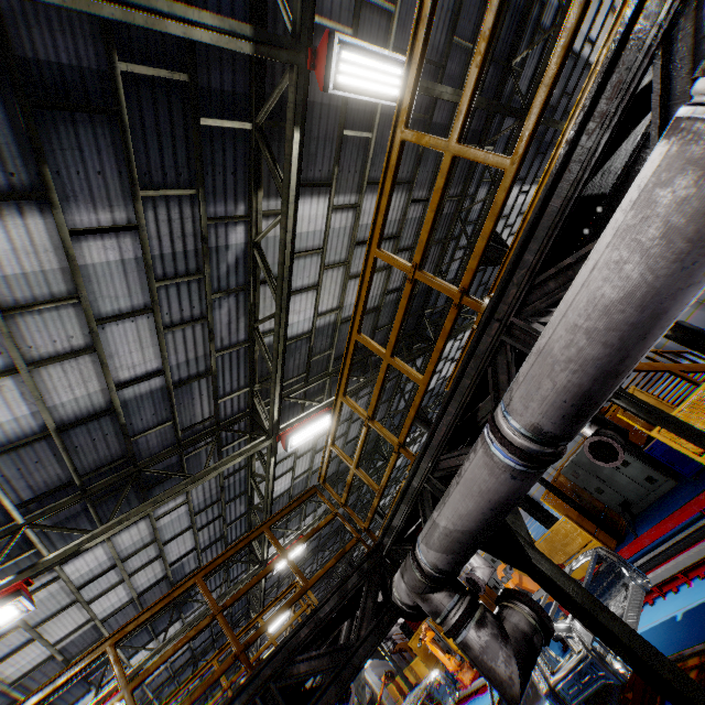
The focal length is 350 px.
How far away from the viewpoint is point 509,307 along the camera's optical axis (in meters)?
2.64

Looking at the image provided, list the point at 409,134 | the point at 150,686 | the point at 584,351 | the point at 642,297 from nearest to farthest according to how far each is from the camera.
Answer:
the point at 642,297 → the point at 584,351 → the point at 409,134 → the point at 150,686

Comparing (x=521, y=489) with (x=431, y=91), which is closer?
(x=521, y=489)

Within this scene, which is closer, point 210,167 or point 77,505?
point 210,167

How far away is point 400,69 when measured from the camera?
5285 millimetres

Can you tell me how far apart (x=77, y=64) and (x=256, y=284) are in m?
3.89

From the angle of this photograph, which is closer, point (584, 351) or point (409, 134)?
point (584, 351)

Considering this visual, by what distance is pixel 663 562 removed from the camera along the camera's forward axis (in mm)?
7301

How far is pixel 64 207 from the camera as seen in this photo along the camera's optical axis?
454cm

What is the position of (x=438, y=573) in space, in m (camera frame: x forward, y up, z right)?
(3.42, -2.14, 0.84)

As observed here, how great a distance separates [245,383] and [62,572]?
221 inches

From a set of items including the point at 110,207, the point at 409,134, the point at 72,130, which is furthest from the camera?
the point at 110,207

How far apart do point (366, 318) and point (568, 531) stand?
934 cm

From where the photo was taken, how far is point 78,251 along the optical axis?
4902 mm

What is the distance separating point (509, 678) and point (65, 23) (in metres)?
7.91

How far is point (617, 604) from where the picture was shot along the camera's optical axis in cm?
566

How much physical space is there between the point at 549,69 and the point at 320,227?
6143 millimetres

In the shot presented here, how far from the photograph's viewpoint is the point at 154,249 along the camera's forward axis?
5.60m

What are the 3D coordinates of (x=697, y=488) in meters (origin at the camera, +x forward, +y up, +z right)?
(8.63, -3.33, 8.46)

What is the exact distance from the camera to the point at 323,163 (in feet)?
22.9

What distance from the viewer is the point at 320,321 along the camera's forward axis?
31.6ft

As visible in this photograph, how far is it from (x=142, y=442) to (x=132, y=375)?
1859mm

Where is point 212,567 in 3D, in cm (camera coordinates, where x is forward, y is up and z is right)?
(461, -282, -184)
